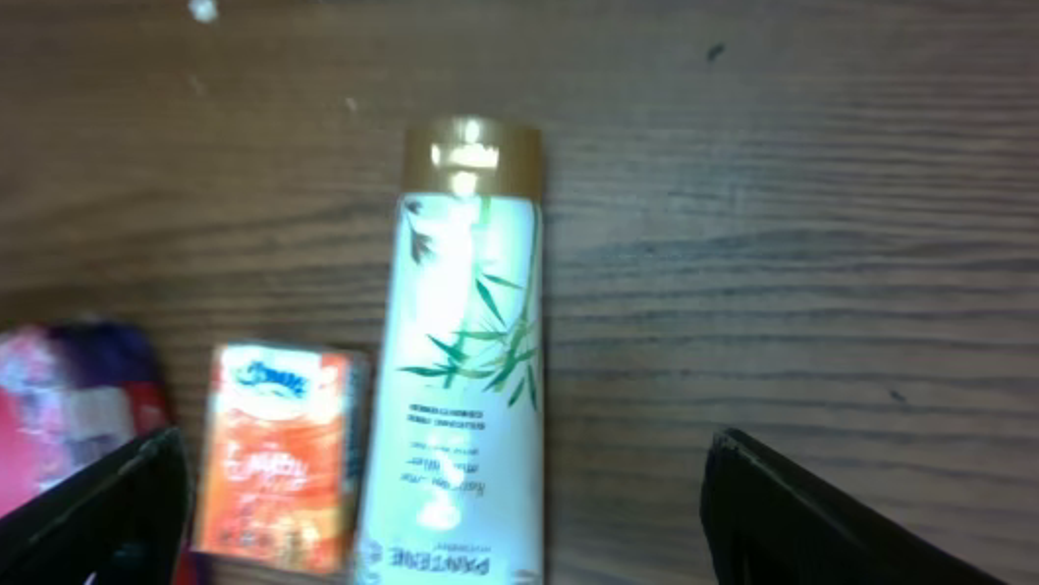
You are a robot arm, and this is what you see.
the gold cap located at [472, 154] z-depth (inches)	8.2
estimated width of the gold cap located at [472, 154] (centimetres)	2.6
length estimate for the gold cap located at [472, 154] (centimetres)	4.7
